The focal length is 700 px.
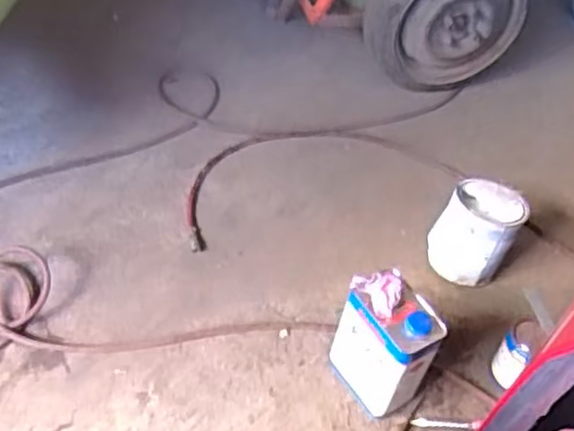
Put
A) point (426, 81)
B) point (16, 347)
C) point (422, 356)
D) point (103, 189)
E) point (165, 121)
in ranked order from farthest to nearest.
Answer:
point (426, 81) → point (165, 121) → point (103, 189) → point (16, 347) → point (422, 356)

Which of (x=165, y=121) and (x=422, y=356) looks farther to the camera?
(x=165, y=121)

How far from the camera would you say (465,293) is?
1.717 meters

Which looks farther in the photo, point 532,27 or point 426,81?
point 532,27

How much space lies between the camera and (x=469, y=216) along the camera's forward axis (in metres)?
1.675

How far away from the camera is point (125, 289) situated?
1627mm

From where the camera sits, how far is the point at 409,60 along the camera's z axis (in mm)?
2222

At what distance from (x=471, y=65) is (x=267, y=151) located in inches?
30.24

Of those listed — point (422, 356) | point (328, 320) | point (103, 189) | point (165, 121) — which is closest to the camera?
point (422, 356)

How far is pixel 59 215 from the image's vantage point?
5.744ft

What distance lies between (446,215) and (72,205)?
937 millimetres

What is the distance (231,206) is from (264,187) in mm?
116

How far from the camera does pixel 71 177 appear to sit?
1.825m

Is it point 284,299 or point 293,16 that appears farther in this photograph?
point 293,16

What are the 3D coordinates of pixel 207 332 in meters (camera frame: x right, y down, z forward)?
(-0.180, 0.265, 1.579)

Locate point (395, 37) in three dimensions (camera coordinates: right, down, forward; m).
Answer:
(0.328, -0.540, 2.135)

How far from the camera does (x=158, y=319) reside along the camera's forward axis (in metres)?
1.581

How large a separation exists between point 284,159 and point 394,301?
2.429ft

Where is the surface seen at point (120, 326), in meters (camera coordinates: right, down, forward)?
(-0.377, 0.252, 1.571)

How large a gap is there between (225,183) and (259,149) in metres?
0.175

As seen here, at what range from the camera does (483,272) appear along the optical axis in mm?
1719

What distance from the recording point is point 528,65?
2465 millimetres

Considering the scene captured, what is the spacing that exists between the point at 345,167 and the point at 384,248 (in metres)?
0.293
